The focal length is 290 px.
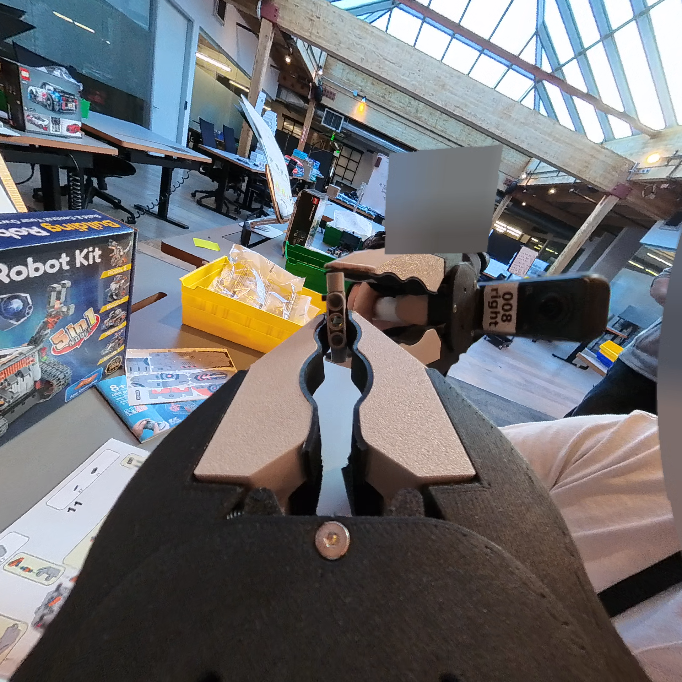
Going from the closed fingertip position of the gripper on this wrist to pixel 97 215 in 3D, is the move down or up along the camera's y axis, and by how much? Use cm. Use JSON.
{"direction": "up", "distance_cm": 13.3}

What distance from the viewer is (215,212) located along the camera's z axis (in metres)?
4.247

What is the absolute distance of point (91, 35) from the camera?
12.197ft

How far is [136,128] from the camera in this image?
2.613 meters

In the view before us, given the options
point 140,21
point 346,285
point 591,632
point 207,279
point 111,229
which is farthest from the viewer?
point 140,21

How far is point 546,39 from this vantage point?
485.0 cm

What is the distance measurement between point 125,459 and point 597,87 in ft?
25.910

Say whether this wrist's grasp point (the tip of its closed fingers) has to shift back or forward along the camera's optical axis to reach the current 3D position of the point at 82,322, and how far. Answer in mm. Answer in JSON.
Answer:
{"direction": "forward", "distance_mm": 178}

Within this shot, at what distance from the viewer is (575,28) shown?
4656 millimetres

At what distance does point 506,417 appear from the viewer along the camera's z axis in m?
2.354

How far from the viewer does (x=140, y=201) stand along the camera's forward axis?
10.891 feet

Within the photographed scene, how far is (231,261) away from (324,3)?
6.680m

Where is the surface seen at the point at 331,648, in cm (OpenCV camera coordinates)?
(-0.1, 4.2, 3.9)

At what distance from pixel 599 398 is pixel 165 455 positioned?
71.05 inches

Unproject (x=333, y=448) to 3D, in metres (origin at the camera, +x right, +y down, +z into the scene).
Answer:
(-0.013, 0.180, 0.479)

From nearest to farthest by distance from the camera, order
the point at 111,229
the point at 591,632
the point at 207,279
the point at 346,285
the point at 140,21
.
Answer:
the point at 591,632, the point at 111,229, the point at 207,279, the point at 346,285, the point at 140,21

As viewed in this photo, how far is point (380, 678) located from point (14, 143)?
213.9 cm

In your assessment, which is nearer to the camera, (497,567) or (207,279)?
(497,567)

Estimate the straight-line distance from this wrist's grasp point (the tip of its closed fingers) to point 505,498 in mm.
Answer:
110

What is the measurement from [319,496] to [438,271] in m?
0.345

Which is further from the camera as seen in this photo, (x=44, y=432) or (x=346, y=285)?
(x=346, y=285)

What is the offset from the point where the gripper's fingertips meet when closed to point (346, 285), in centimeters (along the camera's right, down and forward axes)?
(1.7, -15.9, 74.2)

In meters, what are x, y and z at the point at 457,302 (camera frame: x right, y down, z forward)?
(0.089, -0.029, 0.218)

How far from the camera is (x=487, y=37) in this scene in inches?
196.48

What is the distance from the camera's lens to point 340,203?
384.3cm

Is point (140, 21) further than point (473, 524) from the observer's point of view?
Yes
